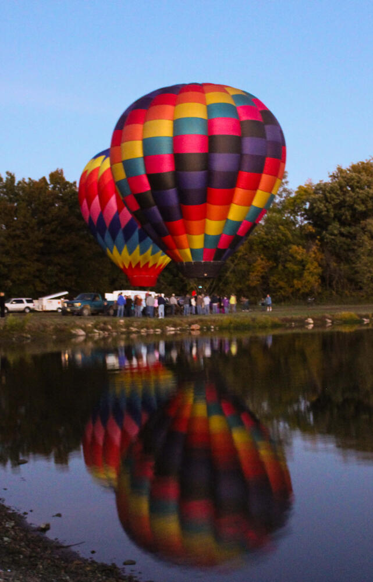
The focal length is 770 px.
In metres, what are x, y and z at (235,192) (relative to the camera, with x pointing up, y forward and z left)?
(4.62, 36.53, -2.30)

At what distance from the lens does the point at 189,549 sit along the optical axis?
6.21 m

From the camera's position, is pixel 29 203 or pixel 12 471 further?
pixel 29 203

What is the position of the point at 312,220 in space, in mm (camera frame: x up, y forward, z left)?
(6329, 69938, -11344)

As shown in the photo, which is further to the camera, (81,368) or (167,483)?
(81,368)

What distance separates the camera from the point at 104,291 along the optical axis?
64.4 m

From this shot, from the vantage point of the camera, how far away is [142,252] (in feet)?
157

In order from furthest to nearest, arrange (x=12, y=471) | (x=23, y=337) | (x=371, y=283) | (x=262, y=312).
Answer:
1. (x=371, y=283)
2. (x=262, y=312)
3. (x=23, y=337)
4. (x=12, y=471)

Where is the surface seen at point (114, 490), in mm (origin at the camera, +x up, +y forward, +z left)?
(-2025, 7875, 733)

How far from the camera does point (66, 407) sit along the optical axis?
12.9 m

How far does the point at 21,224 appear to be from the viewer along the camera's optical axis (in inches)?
2277

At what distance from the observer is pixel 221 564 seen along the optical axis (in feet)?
19.2

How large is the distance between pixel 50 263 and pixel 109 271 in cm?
517

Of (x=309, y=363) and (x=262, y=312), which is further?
(x=262, y=312)

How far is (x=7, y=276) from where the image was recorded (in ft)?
193

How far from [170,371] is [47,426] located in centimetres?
671

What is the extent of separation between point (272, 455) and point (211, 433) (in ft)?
5.05

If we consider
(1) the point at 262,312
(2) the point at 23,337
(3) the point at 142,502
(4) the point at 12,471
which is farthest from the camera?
(1) the point at 262,312

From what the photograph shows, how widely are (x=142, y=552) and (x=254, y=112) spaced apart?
32330mm

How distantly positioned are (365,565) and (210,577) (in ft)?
3.80

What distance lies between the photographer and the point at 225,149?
116ft

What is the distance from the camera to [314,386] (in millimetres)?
14586

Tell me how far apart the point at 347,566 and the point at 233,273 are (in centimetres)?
6381
